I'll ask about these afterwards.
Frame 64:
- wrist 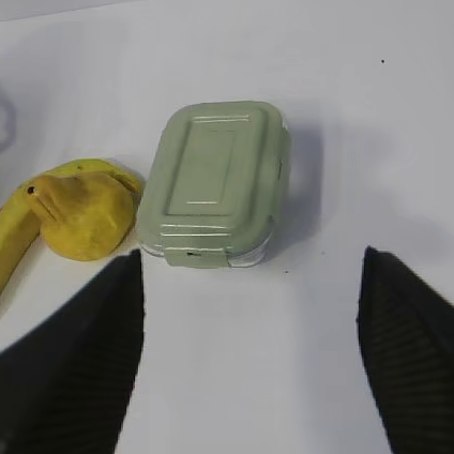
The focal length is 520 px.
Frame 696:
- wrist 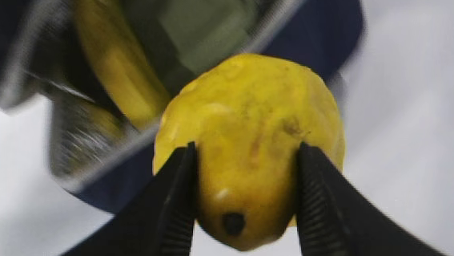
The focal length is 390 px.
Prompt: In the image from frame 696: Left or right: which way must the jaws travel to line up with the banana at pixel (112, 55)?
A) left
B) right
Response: A

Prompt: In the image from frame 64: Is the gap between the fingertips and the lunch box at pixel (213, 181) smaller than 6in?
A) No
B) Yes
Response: A

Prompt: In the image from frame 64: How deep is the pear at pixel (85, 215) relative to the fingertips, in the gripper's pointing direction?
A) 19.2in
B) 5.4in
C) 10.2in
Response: C

